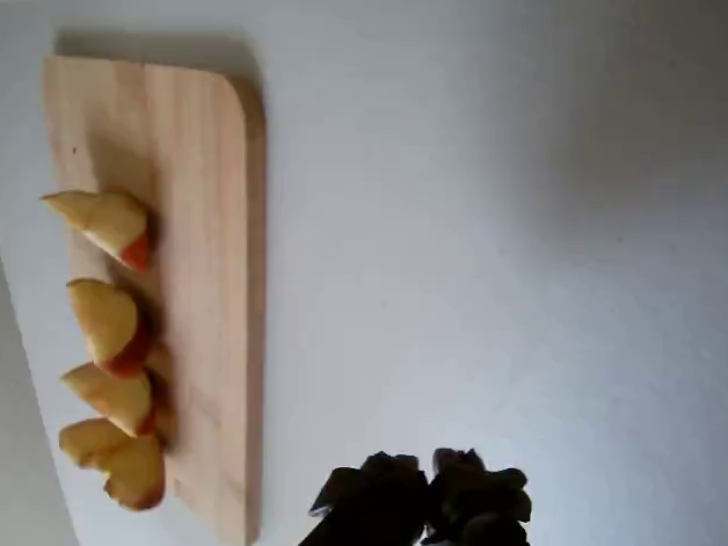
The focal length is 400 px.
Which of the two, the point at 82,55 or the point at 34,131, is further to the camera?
the point at 34,131

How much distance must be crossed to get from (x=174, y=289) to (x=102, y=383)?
7.8 centimetres

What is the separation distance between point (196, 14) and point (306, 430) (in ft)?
0.566

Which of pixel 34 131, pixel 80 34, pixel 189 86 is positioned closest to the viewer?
pixel 189 86

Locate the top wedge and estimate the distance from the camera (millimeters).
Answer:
(103,220), 174 millimeters

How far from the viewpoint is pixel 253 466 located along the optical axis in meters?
0.202

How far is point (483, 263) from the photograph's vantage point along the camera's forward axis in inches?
4.68

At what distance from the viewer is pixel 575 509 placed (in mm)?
124

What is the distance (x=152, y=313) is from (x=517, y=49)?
197 mm

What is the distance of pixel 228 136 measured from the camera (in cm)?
14.8

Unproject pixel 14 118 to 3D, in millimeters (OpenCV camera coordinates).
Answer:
(-224, -99, 246)

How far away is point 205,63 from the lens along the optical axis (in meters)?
0.152

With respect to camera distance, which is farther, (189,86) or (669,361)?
(189,86)

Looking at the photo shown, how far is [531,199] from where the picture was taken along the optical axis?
109 millimetres

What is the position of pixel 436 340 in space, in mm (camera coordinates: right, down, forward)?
(24, 22, 133)

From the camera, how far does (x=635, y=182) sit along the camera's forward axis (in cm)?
9.7

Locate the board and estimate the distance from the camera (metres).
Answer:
(206,228), 0.166 metres

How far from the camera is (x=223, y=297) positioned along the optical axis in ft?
0.566

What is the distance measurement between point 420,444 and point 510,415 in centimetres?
3.7
